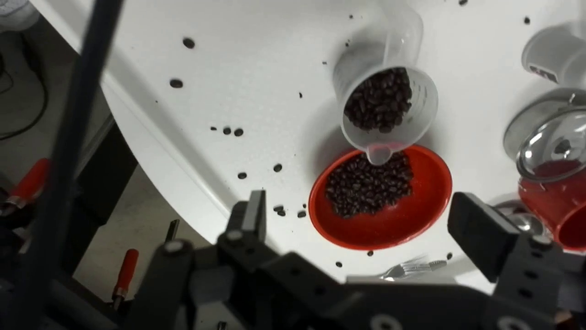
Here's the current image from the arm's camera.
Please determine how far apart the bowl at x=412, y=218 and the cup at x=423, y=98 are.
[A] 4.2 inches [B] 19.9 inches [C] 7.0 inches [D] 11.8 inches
[C] 7.0 inches
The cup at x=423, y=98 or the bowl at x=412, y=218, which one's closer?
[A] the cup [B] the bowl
[A] the cup
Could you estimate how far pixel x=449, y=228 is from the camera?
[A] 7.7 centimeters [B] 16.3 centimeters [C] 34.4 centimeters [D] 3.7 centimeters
[B] 16.3 centimeters
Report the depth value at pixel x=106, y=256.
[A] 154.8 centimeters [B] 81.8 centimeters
[A] 154.8 centimeters
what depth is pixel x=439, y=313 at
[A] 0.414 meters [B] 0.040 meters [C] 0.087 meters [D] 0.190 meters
[C] 0.087 meters
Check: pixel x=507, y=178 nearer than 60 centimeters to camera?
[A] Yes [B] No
[A] Yes
